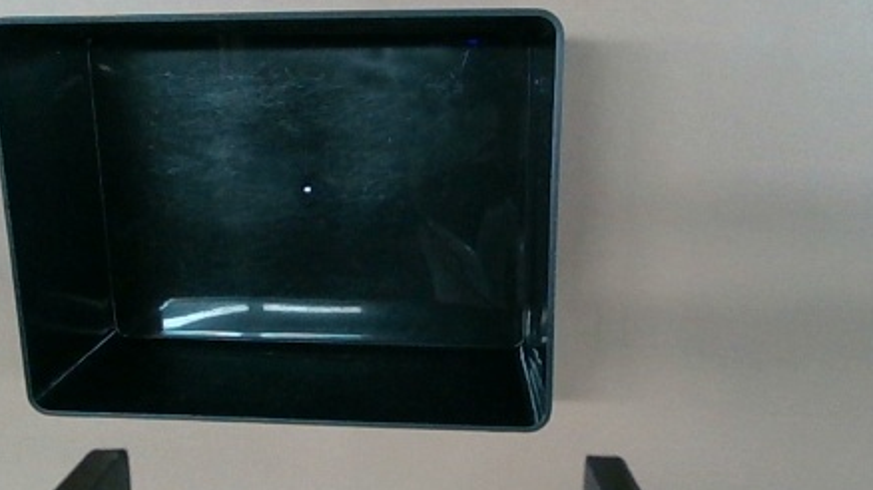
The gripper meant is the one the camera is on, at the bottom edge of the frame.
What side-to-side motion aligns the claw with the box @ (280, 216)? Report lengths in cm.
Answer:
The left-right offset of the box @ (280, 216) with respect to the end effector is 8.1 centimetres left.
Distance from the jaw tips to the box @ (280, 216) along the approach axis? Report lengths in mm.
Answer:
The forward distance from the fingertips along the gripper's pointing direction to the box @ (280, 216) is 382 millimetres.
